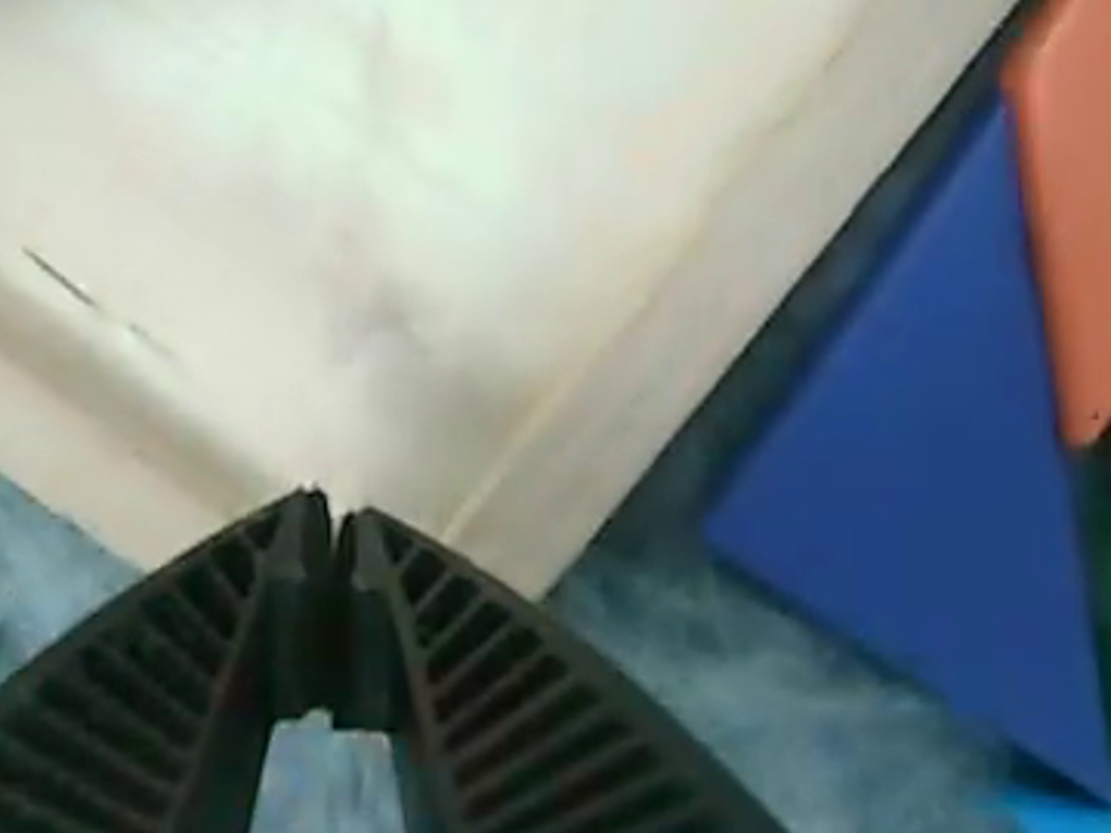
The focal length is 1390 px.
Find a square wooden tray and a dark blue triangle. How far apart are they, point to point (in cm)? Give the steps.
Square wooden tray: pixel (384, 165), depth ≈ 12.8 cm
Dark blue triangle: pixel (896, 504), depth ≈ 13.1 cm
Gap in the image plane ≈ 5.8 cm
Depth gap = 13.1 - 12.8 = 0.3 cm
Straight-line distance = √(gap in the image plane² + depth gap²) = √(5.8² + 0.3²) = 5.8 cm
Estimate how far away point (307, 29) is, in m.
0.127
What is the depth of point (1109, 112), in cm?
12.6
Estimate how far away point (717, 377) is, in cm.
13.3
